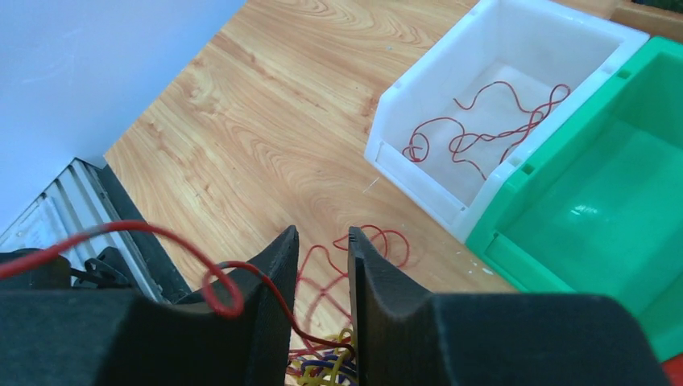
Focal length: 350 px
Which edge of the photo, right or left, is the white bin at x=530, y=43 nearer to?

Right

The green bin at x=577, y=232 lands on which side, left or right, if the image is flipped top-to-bottom?

Right

